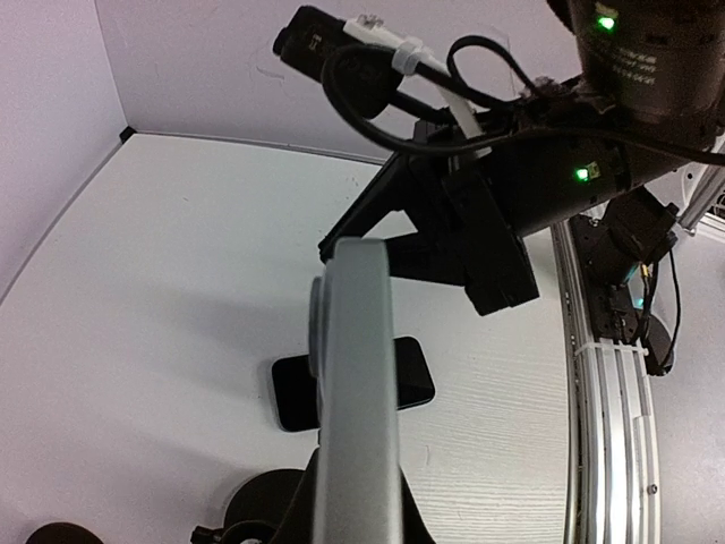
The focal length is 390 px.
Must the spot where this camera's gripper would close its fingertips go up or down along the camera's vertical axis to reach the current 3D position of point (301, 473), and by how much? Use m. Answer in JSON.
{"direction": "down", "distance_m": 0.123}

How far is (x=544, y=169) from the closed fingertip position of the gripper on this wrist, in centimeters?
12.1

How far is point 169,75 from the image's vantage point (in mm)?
526

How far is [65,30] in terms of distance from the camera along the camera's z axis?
388mm

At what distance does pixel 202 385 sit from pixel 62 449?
0.17m

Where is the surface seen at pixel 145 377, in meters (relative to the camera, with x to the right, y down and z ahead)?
(-0.207, 0.113, 0.339)

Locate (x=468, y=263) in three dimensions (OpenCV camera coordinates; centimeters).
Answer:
(4.4, -0.1, 14.1)

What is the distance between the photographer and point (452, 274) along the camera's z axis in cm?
17.3

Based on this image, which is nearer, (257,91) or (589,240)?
(589,240)

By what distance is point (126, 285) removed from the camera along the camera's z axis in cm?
40.3

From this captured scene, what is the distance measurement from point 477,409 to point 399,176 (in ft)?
0.89

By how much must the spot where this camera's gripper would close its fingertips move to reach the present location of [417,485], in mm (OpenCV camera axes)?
(57, 139, 204)

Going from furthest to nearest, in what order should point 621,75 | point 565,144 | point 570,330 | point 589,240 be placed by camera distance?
1. point 589,240
2. point 570,330
3. point 565,144
4. point 621,75

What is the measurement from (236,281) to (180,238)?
0.10 meters

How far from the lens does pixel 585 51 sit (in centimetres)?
10.7

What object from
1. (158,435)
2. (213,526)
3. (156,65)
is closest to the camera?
(213,526)

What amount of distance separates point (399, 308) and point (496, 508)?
227 millimetres

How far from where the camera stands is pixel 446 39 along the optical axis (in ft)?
1.40

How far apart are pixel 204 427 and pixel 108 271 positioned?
24.0cm

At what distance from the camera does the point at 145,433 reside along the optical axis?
30.6cm

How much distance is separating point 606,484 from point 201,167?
650 millimetres

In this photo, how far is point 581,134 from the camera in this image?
12.0 centimetres

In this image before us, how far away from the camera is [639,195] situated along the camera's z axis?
1.043 feet

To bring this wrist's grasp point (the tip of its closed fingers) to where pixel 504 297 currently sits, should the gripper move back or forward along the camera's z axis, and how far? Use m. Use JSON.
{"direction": "forward", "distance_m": 0.051}

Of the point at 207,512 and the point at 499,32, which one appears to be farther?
the point at 499,32

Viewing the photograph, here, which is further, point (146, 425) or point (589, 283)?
point (589, 283)

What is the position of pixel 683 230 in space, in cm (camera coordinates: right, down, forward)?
(59.4, -6.3, 51.2)
